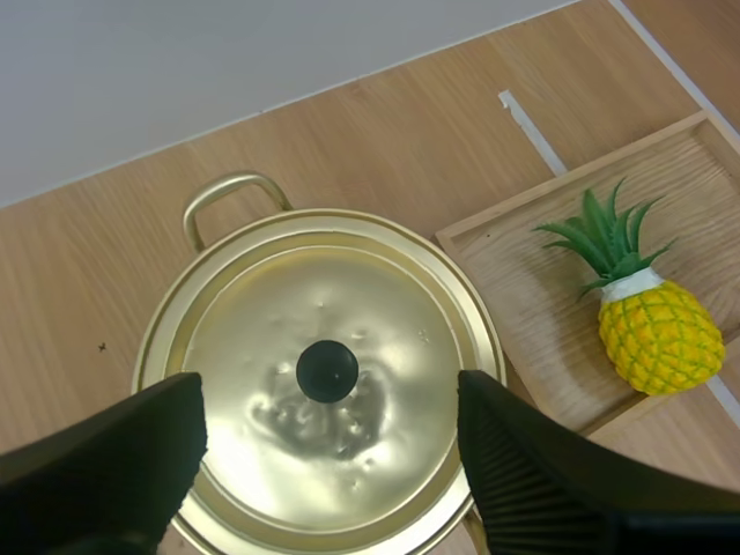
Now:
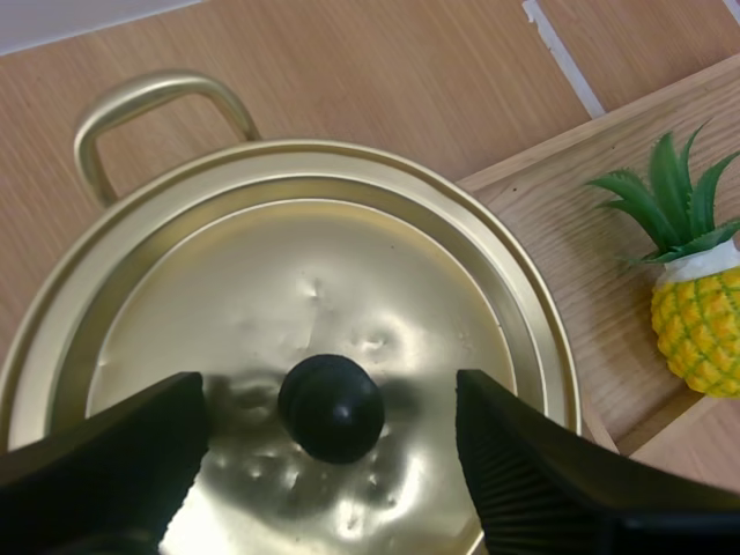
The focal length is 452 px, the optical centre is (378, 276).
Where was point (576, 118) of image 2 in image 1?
[543, 178]
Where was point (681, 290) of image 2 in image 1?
[614, 308]
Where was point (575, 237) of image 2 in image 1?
[539, 271]
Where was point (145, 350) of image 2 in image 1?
[217, 339]
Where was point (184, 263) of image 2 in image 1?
[242, 286]
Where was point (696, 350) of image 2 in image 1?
[628, 355]
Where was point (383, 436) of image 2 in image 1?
[363, 393]
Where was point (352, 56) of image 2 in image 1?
[364, 143]
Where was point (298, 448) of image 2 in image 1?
[305, 396]
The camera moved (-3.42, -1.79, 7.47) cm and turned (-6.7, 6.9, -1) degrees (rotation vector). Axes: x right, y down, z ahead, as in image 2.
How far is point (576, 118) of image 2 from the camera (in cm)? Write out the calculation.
In image 1: (543, 178)
Lens distortion: small
Corrected for the turn = (543, 178) rotated by (6.7, -6.9, 1) degrees = (490, 128)
Disparity in x = 490 − 576 = -86 px
Pixels from centre = 490 − 378 = 112 px
Depth = (focal length × move right − pixels from centre × move ahead) / disparity = (452 × (-3.42) − 112 × 7.47) / (-86) = (-1545.84 − 836.64) / (-86) = -2382.48 / (-86) = 27.7 cm
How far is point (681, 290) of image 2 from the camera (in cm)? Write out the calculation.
In image 1: (614, 308)
Lens distortion: small
Corrected for the turn = (614, 308) rotated by (6.7, -6.9, 1) degrees = (548, 258)
Disparity in x = 548 − 681 = -133 px
Pixels from centre = 548 − 378 = 170 px
Depth = (focal length × move right − pixels from centre × move ahead) / disparity = (452 × (-3.42) − 170 × 7.47) / (-133) = (-1545.84 − 1269.9) / (-133) = -2815.74 / (-133) = 21.2 cm
